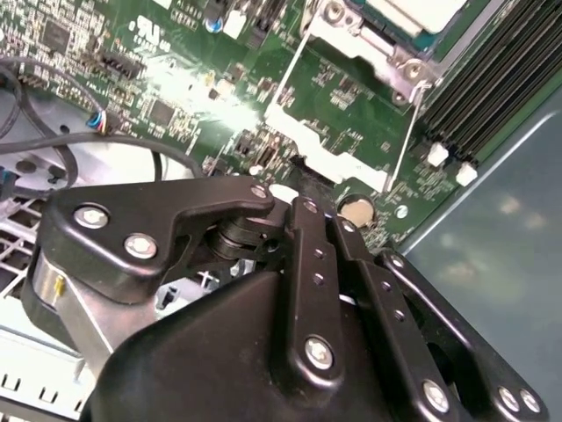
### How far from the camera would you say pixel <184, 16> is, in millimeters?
Looks like 160 mm.

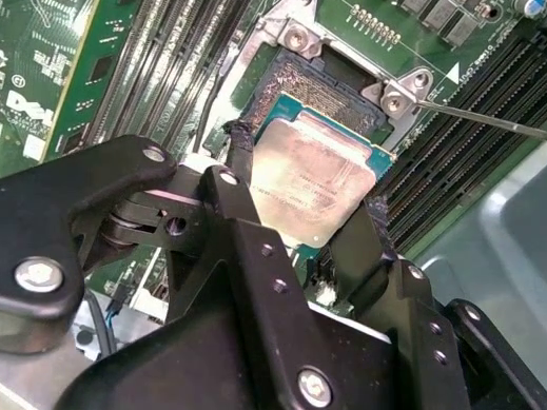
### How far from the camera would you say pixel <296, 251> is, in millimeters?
Looks like 163 mm.

